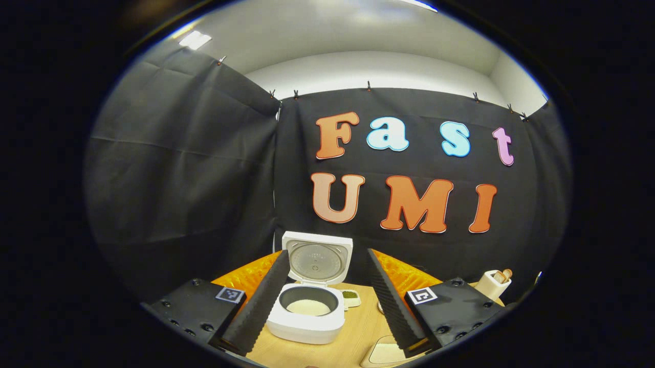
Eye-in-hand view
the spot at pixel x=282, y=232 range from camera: 1080mm
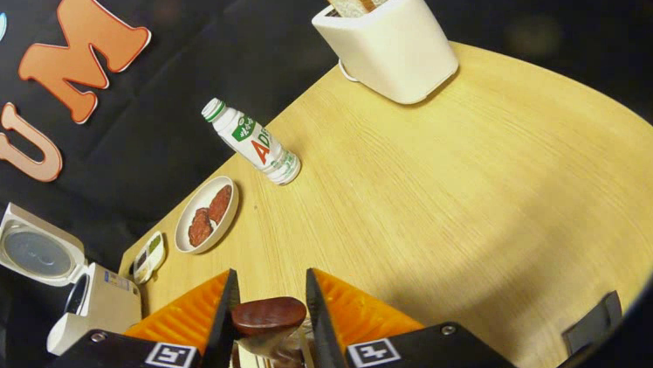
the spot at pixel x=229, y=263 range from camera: 429mm
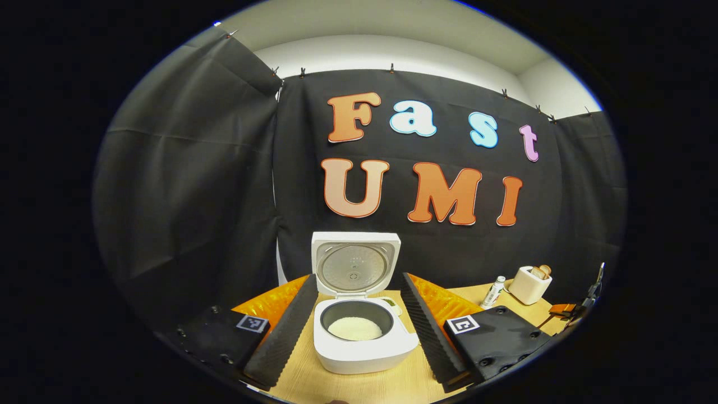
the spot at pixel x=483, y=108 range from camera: 699mm
